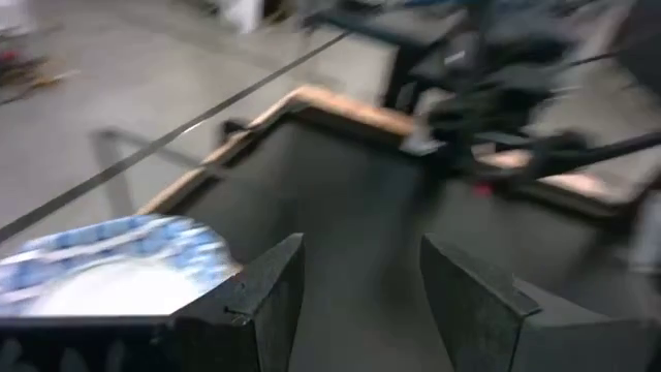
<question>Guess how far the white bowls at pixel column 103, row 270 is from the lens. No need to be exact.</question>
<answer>0.3m</answer>
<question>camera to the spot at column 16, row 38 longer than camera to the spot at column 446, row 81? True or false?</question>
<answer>True</answer>
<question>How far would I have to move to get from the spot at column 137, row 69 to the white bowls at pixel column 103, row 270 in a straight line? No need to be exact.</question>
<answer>3.1m</answer>
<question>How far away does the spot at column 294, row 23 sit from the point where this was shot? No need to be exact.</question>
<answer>4.5m</answer>
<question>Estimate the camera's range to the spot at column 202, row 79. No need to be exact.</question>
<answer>2.9m</answer>
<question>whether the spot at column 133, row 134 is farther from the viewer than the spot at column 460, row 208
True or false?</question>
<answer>True</answer>
